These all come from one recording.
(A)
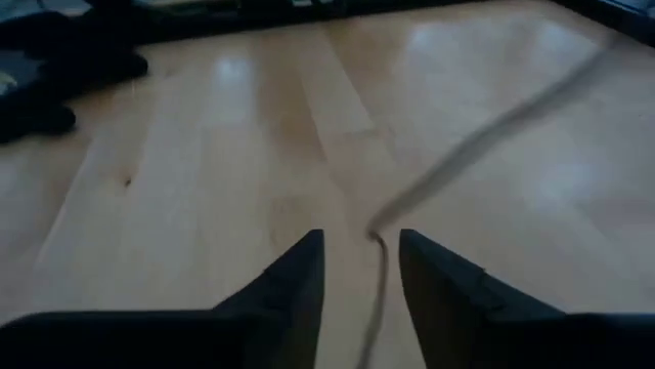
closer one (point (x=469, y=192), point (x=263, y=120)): point (x=469, y=192)
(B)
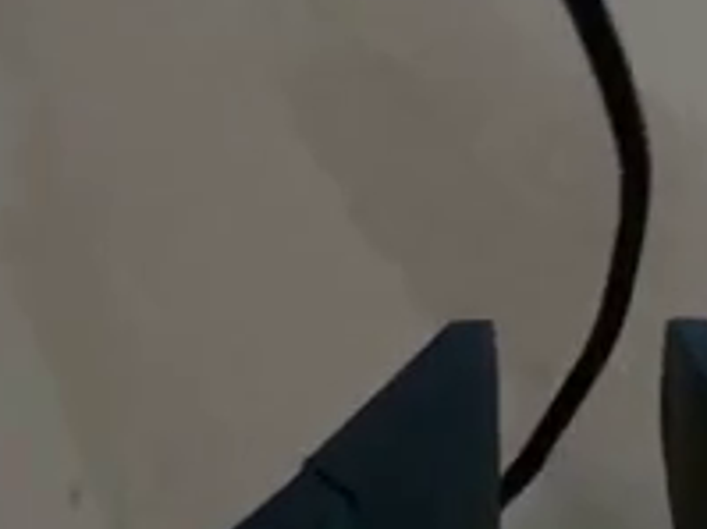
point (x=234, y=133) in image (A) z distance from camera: 25.4 centimetres
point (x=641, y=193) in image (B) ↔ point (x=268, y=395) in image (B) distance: 5.3 centimetres
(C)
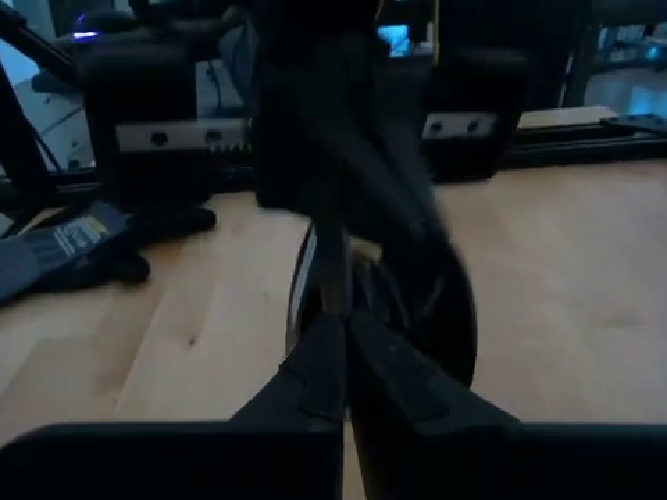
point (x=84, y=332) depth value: 33.5 centimetres
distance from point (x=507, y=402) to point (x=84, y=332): 30.0 centimetres
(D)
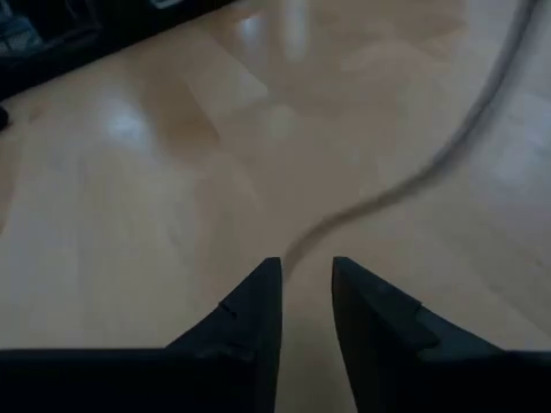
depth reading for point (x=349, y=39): 25.8 centimetres
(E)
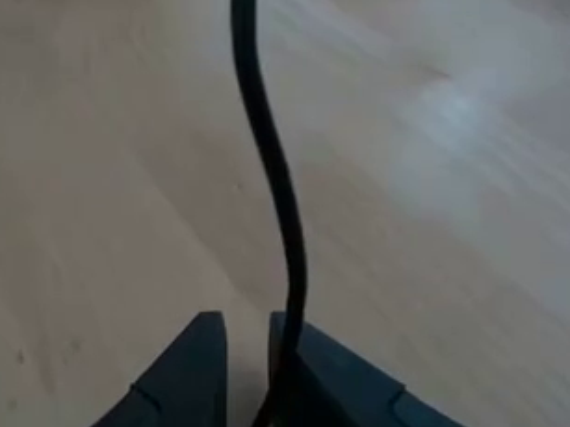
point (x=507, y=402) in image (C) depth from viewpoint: 26.3 centimetres
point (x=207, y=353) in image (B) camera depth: 14.7 centimetres
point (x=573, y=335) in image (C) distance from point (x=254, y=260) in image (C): 24.9 centimetres
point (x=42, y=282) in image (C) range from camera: 37.5 centimetres
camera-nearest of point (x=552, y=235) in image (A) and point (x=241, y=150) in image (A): point (x=552, y=235) in image (A)
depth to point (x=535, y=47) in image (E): 18.5 centimetres
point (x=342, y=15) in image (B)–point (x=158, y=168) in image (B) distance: 3.8 centimetres
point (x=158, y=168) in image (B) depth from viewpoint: 16.8 centimetres
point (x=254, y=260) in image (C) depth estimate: 40.0 centimetres
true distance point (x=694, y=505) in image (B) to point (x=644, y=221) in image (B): 5.6 centimetres
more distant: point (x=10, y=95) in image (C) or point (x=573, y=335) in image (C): point (x=10, y=95) in image (C)
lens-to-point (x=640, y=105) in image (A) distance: 25.4 centimetres
